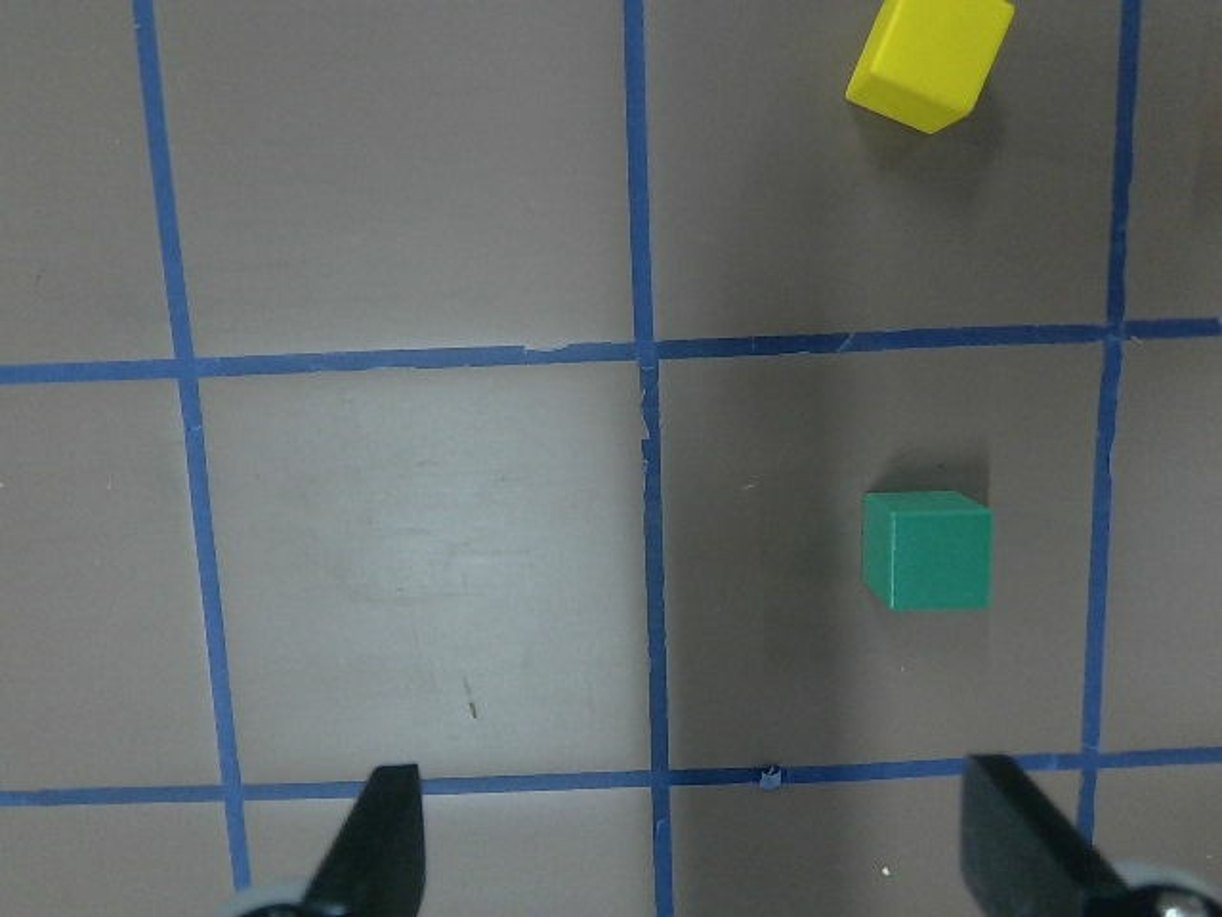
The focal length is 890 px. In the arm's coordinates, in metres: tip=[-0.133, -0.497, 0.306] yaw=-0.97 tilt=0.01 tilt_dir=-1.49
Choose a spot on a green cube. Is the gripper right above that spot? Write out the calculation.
Green cube: at (927, 543)
Going straight down, the gripper lands at: (640, 501)
Error right in the image ≈ 0.136 m
Error up in the image ≈ -0.016 m
Image right, in the arm's axes = (cos(yaw), sin(yaw)) = (cos(-0.97), sin(-0.97)) = (0.565, -0.825)
Image up, in the arm's axes = (-sin(yaw), cos(yaw)) = (0.825, 0.565)
Move = error right × image right + error up × image up = 0.136 × (0.565, -0.825) + (-0.016) × (0.825, 0.565) = (0.064, -0.121) m
Goal = tip + move = (-0.133, -0.497) + (0.064, -0.121) = (-0.069, -0.618) m
Length of the move = √(0.064² + (-0.121)²) = 0.137 m
Lined up (within 0.02 m)? 0.137 ≥ 0.02, so no
